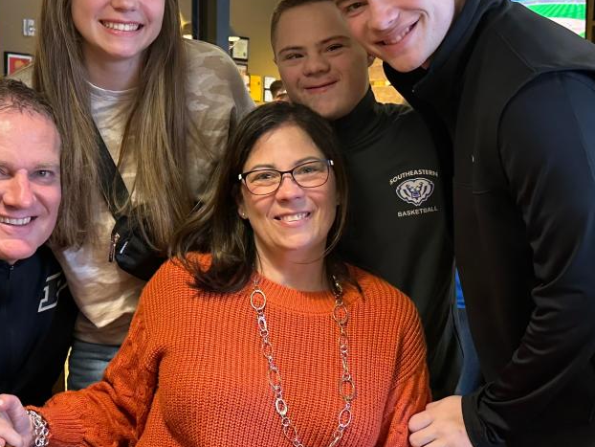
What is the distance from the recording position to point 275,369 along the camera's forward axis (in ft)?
5.35

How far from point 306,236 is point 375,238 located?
0.23 m

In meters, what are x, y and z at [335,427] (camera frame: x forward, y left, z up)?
(1.60, -0.07, -0.37)

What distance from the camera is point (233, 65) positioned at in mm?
2178

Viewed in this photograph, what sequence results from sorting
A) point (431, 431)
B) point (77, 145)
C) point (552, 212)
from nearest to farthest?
point (552, 212), point (431, 431), point (77, 145)

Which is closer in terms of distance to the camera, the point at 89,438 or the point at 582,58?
the point at 582,58

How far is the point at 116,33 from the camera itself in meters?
1.93

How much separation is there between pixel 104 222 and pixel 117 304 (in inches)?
7.5

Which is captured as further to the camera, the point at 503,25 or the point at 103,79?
the point at 103,79

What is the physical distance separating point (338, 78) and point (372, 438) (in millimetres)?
804

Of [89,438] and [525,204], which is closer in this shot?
[525,204]

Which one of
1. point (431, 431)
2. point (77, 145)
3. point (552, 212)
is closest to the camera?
point (552, 212)

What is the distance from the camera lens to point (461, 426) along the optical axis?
157cm

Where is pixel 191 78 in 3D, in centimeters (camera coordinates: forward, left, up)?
(210, 26, 35)

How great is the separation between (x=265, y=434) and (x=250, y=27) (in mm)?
10247

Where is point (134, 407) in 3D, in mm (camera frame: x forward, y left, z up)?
(1736, 327, -368)

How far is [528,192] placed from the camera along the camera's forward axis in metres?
1.35

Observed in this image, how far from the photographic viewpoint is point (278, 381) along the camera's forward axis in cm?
162

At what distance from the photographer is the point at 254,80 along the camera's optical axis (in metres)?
11.5

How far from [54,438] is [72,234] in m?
0.47

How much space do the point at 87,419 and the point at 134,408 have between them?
98 mm

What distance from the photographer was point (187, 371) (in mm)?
1638

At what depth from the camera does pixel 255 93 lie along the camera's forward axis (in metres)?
11.4
